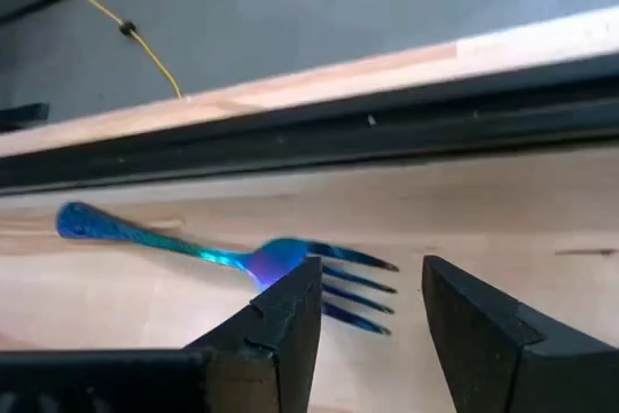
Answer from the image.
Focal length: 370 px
The black frame rail at x=346, y=127 is located 4.8 cm from the end effector's fingertips.
